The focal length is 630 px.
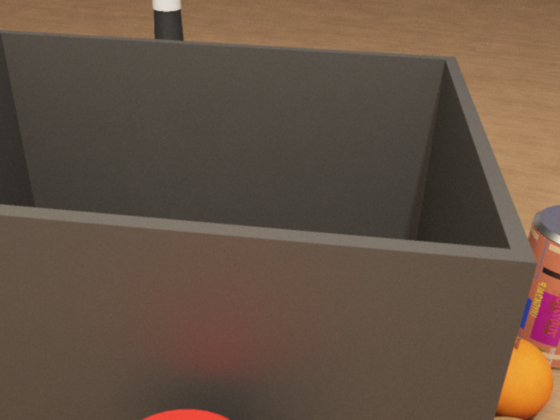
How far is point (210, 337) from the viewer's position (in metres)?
0.303

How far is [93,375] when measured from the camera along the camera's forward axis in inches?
12.86

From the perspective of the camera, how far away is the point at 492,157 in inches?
13.75

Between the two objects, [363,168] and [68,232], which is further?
[363,168]

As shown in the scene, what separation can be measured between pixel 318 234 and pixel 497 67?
3.578 feet

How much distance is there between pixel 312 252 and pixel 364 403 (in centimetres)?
9.3

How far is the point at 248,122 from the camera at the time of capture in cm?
56.0

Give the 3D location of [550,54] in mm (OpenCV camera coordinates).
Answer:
(573, -329, 1326)

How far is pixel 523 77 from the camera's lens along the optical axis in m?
1.188

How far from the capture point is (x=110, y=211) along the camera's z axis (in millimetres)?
627

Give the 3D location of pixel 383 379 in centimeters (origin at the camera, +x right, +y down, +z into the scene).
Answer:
(5.0, 8.2, 30.3)

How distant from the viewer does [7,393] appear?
34.3cm

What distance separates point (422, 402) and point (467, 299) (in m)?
0.066

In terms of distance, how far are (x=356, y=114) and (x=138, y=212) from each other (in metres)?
0.237

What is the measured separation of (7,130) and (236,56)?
0.223m

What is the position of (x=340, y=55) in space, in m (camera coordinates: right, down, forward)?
(0.050, -0.128, 0.520)

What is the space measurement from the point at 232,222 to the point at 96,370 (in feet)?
0.994

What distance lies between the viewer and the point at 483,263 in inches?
10.36

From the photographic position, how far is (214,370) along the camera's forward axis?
1.030ft
